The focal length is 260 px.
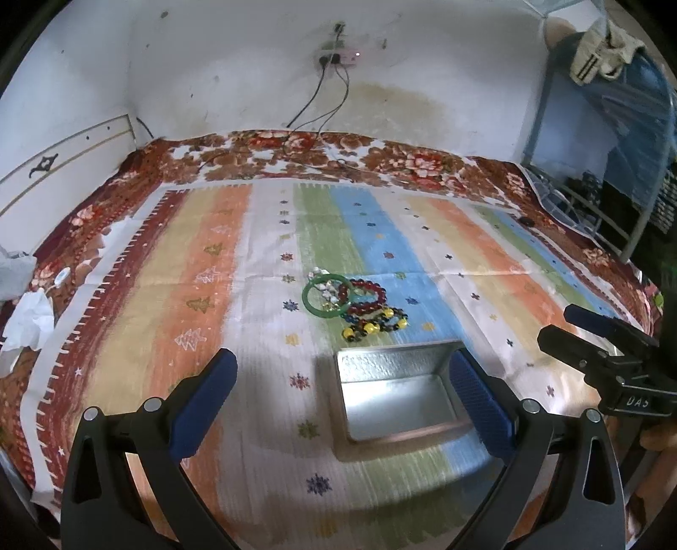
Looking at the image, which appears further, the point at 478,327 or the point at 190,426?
the point at 478,327

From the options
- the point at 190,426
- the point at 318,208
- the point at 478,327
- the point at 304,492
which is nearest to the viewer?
the point at 190,426

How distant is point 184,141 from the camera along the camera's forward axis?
86.3cm

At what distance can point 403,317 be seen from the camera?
365mm

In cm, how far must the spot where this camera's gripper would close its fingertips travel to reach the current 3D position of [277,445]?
15.4

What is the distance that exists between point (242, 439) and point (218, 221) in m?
0.44

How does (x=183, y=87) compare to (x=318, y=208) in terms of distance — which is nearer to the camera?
(x=318, y=208)

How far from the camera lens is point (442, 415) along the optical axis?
0.821 feet

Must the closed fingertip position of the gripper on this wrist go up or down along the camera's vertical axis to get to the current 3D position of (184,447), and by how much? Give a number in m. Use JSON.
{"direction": "down", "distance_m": 0.018}

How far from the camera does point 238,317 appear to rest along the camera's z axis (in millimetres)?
321

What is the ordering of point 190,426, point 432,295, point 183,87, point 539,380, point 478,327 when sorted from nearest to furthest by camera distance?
point 190,426 < point 539,380 < point 478,327 < point 432,295 < point 183,87

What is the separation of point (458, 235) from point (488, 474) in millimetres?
555

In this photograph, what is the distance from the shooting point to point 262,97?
0.88 metres

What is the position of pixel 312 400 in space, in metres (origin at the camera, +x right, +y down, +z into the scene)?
(-0.033, 0.127, 0.252)

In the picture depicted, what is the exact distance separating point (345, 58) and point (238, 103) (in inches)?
19.53

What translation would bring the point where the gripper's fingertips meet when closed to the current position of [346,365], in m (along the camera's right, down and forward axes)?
(0.004, 0.050, 0.117)

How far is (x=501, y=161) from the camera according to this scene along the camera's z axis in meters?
1.09

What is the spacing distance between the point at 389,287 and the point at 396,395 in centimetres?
19.4

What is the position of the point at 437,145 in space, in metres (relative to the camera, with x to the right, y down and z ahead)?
(0.475, -0.679, 1.127)

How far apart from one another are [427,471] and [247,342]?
24.9 cm

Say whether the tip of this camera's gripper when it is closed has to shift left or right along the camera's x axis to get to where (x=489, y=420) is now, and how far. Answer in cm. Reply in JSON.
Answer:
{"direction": "right", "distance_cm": 5.0}

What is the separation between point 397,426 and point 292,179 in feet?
2.32

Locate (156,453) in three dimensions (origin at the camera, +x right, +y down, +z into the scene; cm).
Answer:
(-5.1, 4.8, 4.5)

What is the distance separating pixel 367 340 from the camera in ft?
1.09

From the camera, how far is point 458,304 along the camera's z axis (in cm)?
41.1

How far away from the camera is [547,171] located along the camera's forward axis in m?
1.21

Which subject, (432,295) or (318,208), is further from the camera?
(318,208)
